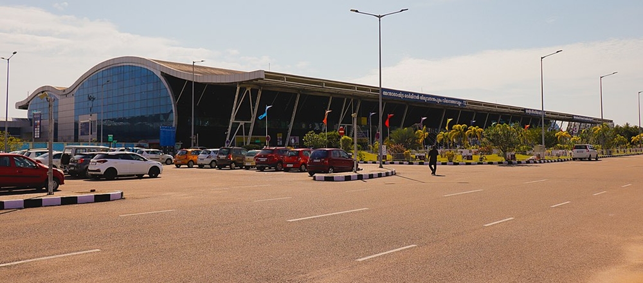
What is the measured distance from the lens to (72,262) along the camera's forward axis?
672cm

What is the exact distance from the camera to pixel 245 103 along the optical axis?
68375mm

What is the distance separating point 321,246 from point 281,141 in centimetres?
6508

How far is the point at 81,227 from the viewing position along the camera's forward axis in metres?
9.72

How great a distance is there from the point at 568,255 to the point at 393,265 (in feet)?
8.74

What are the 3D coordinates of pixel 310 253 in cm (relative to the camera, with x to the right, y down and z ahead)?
(-15, 161, 727)

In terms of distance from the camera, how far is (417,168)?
37156 millimetres

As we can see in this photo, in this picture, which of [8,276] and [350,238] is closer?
[8,276]

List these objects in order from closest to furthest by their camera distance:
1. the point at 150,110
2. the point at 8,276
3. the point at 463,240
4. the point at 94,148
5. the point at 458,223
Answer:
the point at 8,276 → the point at 463,240 → the point at 458,223 → the point at 94,148 → the point at 150,110

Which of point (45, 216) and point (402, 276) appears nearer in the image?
point (402, 276)

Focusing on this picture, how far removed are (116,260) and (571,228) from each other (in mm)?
7970

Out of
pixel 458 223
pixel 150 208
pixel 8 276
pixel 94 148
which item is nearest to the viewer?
pixel 8 276

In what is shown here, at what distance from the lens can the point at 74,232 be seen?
9.11m

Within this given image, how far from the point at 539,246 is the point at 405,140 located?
53.6 meters

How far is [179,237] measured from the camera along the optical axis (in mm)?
8602

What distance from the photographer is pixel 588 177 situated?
24.1m

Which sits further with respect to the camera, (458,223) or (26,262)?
(458,223)

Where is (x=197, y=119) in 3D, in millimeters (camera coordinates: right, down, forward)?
(-16104, -2886, 66062)

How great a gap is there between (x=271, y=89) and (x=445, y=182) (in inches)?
1932

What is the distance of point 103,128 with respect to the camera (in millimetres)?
75938

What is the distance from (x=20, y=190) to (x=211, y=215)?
10599mm

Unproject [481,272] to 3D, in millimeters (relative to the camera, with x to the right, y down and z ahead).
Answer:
(1992, 1625, 6305)

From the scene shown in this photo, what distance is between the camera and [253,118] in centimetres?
6781
